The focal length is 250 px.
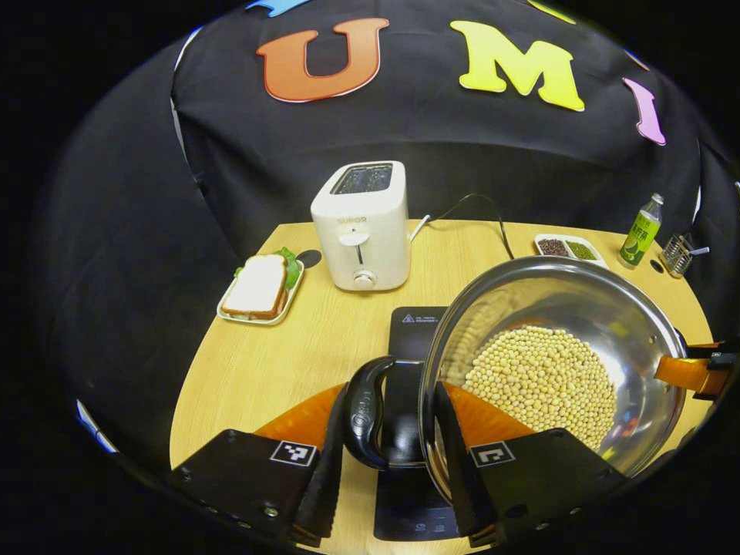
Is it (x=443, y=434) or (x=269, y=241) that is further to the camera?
(x=269, y=241)

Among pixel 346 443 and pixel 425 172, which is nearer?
pixel 346 443

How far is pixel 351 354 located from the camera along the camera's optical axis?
293mm

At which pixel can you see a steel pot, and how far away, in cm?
[587,308], 16.8 cm

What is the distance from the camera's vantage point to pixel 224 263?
0.639m

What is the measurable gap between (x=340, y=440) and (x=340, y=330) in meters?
0.243

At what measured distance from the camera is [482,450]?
56 mm

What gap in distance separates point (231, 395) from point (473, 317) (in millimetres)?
312

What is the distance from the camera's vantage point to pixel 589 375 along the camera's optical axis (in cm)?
14.0

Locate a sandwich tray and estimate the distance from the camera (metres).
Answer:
(260, 289), 0.349 metres

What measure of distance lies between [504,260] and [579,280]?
0.807 feet

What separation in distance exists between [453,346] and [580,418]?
0.143 m

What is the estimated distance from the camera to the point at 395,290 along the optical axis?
37.3 centimetres

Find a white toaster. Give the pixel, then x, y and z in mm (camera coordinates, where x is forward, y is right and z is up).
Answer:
[363, 223], at (283, -9, 71)

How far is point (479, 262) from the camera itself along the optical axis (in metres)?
0.401

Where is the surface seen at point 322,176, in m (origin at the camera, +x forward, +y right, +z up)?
(0.537, -0.119, 0.270)

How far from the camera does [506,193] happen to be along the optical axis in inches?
20.08

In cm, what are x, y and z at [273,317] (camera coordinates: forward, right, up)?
(33.1, -14.0, -6.3)

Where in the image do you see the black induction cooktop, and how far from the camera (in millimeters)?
[413,331], 258 millimeters

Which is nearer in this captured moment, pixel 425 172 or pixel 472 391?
pixel 472 391

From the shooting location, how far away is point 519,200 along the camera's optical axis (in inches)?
20.30
